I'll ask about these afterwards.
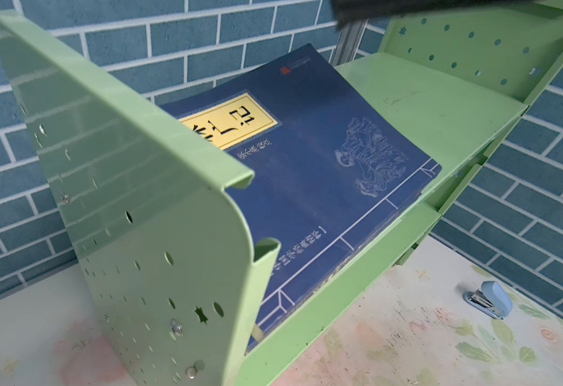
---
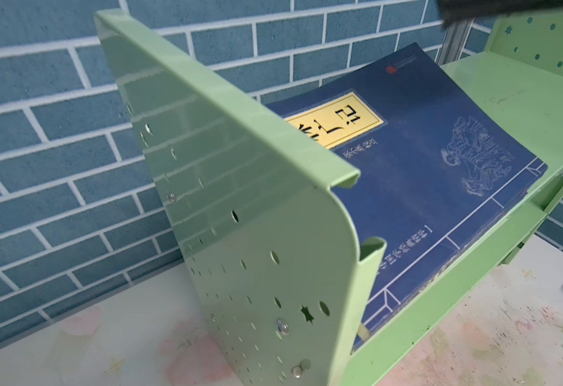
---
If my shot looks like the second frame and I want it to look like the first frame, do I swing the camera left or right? right
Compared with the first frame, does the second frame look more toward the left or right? left
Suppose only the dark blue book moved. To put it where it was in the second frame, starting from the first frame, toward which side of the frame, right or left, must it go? right
